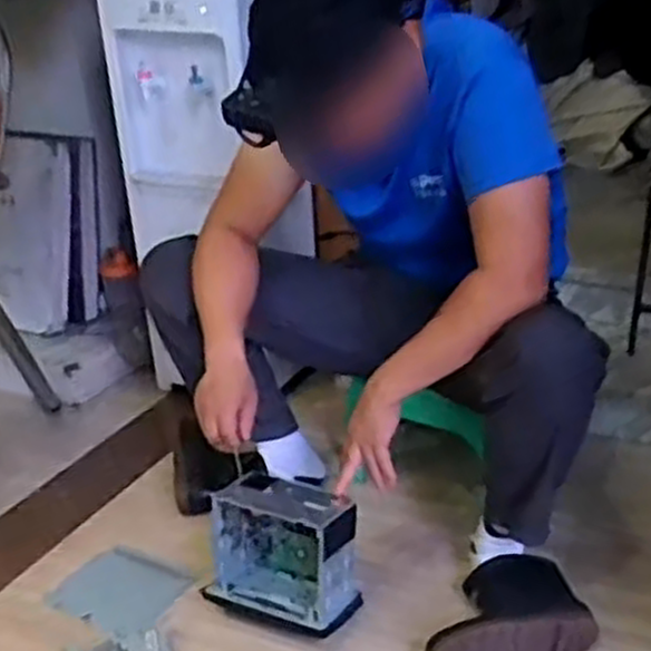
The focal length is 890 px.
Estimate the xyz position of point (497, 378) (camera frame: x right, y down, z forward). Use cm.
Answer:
(20.5, 6.3, 104.1)

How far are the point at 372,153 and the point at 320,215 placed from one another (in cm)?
61.0

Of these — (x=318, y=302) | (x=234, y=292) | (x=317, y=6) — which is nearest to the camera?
(x=317, y=6)

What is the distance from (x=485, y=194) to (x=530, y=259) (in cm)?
9.3

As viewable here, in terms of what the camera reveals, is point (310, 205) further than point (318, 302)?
Yes

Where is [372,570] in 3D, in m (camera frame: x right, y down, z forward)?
(0.070, 0.363, 1.291)

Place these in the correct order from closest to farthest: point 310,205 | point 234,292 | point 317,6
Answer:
point 317,6
point 234,292
point 310,205

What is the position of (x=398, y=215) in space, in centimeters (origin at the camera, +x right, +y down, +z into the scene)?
(9.8, -14.1, 118.4)

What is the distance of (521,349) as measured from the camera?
3.352 ft

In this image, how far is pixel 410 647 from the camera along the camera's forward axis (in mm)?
1152

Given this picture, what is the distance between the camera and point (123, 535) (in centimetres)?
140.6

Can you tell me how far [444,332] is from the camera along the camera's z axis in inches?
44.55

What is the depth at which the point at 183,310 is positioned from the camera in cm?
138.1

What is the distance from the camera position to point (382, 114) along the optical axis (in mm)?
1098

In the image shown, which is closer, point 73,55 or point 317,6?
point 317,6

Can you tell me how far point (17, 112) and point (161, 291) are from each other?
2.144ft

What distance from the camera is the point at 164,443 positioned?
1666mm

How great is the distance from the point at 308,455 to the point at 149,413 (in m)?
0.468

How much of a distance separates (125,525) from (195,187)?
23.71 inches

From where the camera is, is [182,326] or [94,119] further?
[94,119]

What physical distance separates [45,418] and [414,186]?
959mm

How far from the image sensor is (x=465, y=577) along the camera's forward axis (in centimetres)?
127.0

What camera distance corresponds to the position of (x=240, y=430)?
47.57 inches
